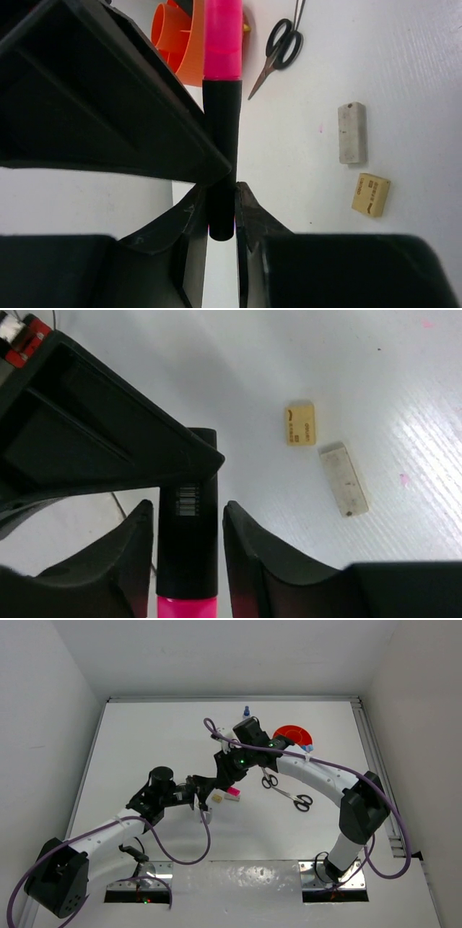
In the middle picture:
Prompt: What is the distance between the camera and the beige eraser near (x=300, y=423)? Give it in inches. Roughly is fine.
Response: It's about 11 in away.

